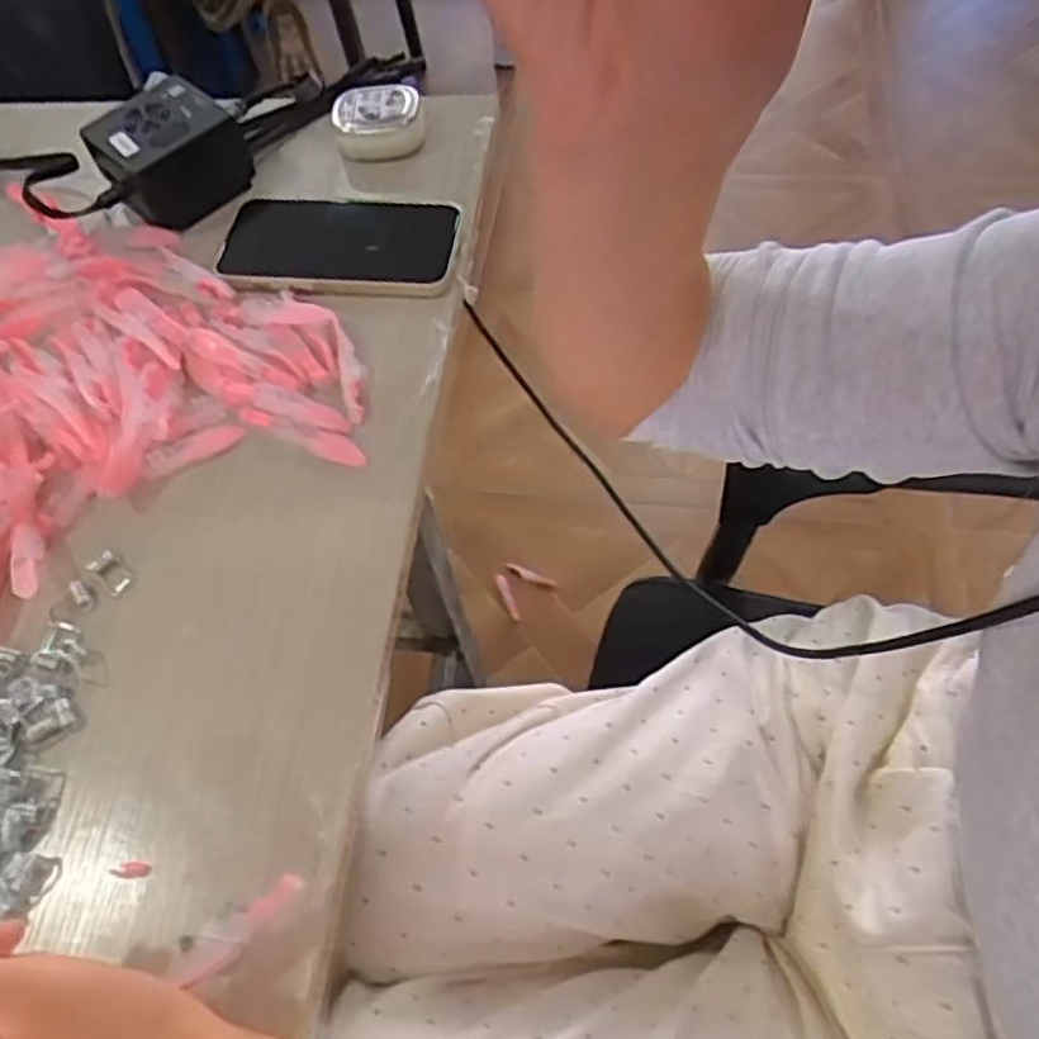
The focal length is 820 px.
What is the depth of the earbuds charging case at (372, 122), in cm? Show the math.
Edges: (331, 123), (425, 123)
Real size ~ 6.3 cm
Size in the image = 425 - 331 = 94 px
Depth = focal length * real size / size in the image = 820 * 6.3 / 94 = 55.0 cm
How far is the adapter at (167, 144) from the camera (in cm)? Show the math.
Edges: (111, 185), (228, 112)
Real size ~ 8.9 cm
Size in the image = sqrt((228 - 111)**2 + (185 - 112)**2) = 138 px
Depth = focal length * real size / size in the image = 820 * 8.9 / 138 = 52.9 cm
